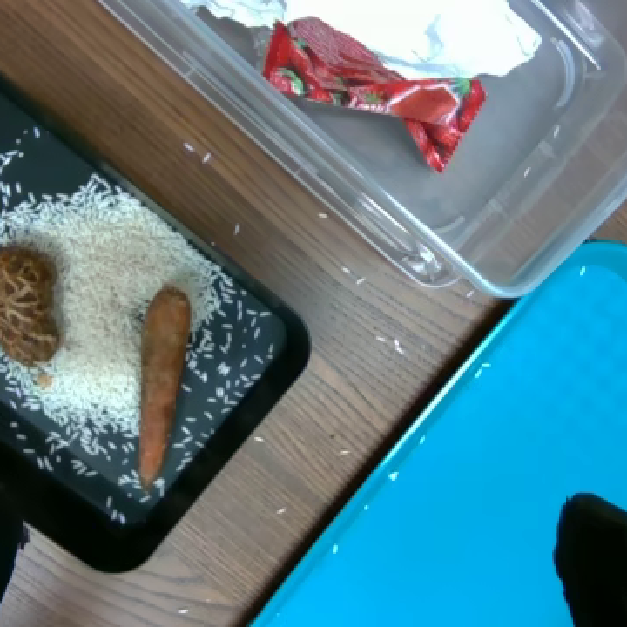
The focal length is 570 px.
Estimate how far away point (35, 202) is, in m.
0.328
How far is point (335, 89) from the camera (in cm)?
26.6
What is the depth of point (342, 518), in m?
0.362
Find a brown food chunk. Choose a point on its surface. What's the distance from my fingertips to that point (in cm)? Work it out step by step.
Where the fingertips would meet: at (283, 515), depth ≈ 9.5 cm
Brown food chunk: at (18, 269), depth ≈ 30.8 cm
Forward = object depth - fingertip depth = 30.8 - 9.5 = 21.3 cm
Right of the fingertips ≈ -14.7 cm
Down from the fingertips ≈ -5.9 cm
Total distance = sqrt(forward^2 + right^2 + down^2) = sqrt(21.3^2 + (-14.7)^2 + (-5.9)^2) = 26.5 cm
